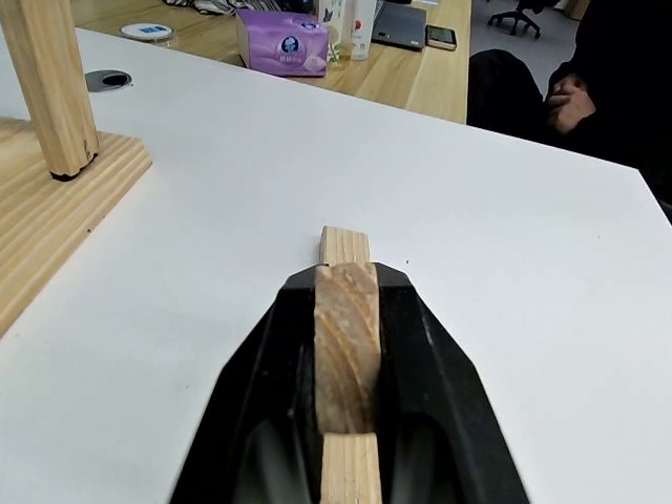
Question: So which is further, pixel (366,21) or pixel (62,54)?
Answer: Farther: pixel (366,21)

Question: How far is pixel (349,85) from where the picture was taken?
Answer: That's 536 mm.

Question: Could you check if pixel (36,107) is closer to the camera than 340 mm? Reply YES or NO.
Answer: YES

